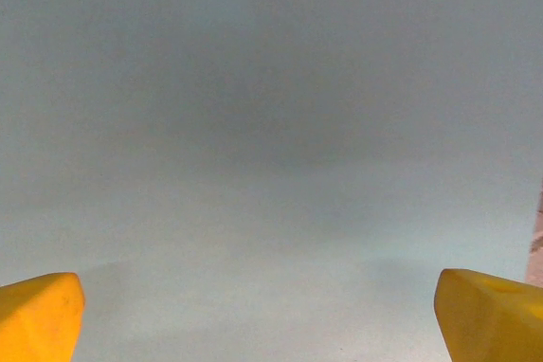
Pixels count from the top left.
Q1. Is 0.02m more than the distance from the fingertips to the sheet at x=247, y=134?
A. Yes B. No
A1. B

